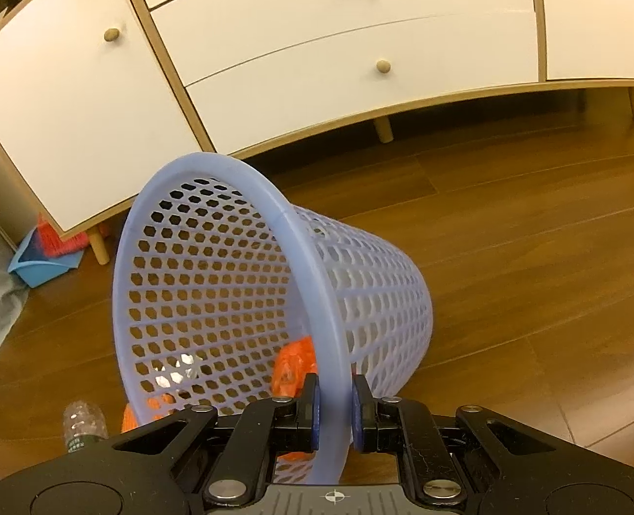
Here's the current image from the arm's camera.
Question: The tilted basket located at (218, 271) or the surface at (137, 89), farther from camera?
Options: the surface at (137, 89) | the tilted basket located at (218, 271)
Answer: the surface at (137, 89)

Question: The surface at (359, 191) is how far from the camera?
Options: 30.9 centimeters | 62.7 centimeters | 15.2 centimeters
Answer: 62.7 centimeters

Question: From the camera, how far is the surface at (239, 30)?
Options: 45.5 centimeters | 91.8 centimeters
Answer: 45.5 centimeters

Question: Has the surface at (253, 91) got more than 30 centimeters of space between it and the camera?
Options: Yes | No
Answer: Yes

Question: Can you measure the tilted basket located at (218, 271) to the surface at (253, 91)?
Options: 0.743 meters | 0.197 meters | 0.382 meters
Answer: 0.382 meters

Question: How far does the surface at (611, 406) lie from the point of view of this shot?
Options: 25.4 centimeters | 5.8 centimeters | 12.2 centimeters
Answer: 25.4 centimeters

